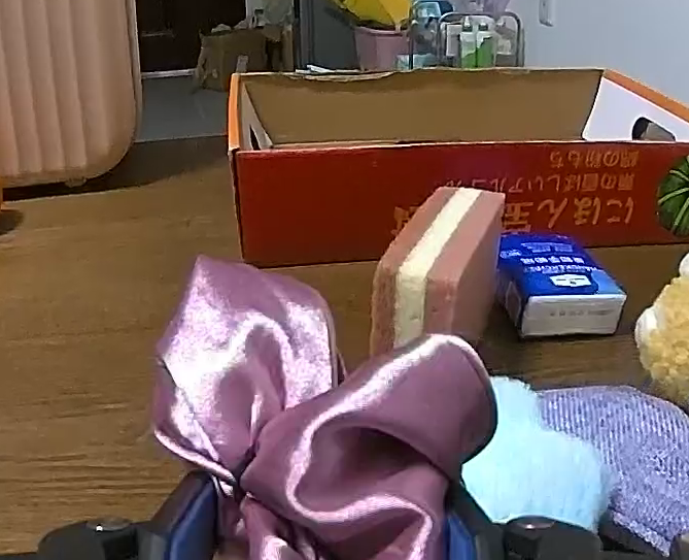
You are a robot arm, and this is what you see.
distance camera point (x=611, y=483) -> about 0.220 meters
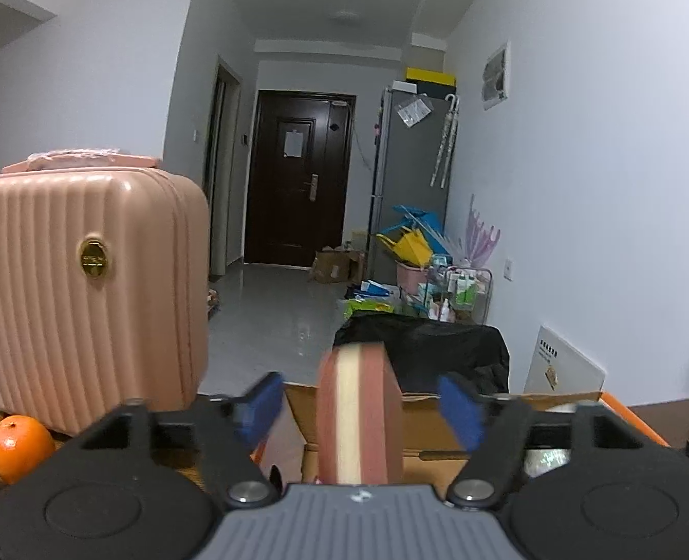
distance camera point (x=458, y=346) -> about 1.029 meters
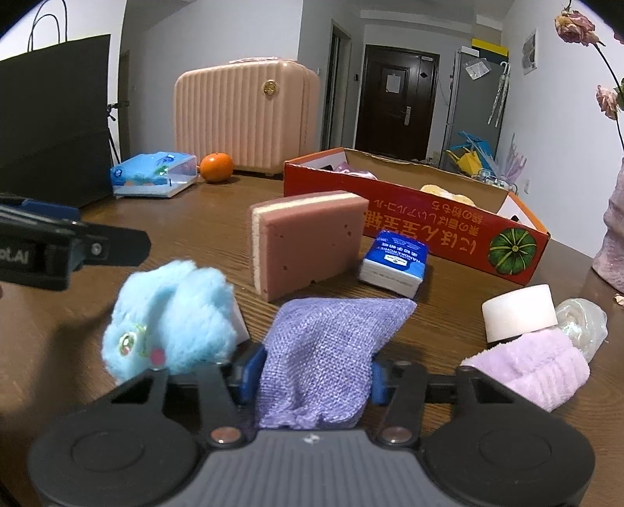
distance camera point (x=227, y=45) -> about 2.198 meters
